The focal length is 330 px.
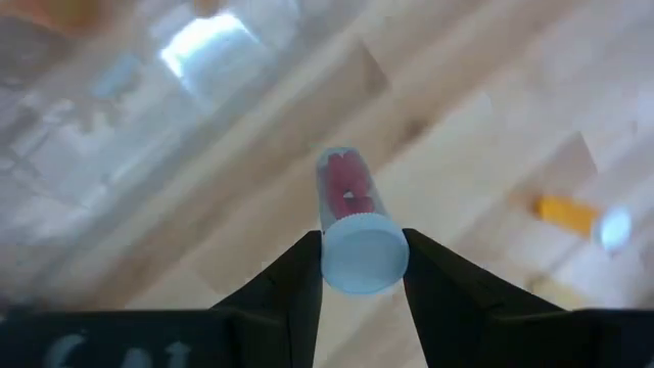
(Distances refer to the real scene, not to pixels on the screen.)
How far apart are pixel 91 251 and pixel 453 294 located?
0.762ft

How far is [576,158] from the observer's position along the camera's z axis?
11.21 inches

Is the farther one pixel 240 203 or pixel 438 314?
pixel 240 203

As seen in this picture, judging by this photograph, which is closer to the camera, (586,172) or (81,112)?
(81,112)

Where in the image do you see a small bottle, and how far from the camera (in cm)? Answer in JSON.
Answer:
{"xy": [349, 199], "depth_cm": 10.8}

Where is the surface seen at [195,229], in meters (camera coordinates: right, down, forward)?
(-0.091, 0.029, 0.225)

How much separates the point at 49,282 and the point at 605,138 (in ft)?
1.45

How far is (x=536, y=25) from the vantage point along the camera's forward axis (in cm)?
24.9

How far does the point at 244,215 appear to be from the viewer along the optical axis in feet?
0.76

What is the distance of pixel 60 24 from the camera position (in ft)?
0.60

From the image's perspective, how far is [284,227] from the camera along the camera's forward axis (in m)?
0.24

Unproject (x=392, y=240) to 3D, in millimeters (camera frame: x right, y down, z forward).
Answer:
(18, 15, 95)

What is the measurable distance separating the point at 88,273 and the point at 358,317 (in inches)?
7.72

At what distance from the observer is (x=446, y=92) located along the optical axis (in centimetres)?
24.5

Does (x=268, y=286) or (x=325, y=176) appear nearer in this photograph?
(x=268, y=286)

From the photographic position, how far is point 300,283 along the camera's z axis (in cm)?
7.0

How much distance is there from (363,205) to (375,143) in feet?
0.47

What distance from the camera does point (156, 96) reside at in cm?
20.2

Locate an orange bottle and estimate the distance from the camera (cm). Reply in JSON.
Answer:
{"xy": [572, 214], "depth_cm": 25.3}
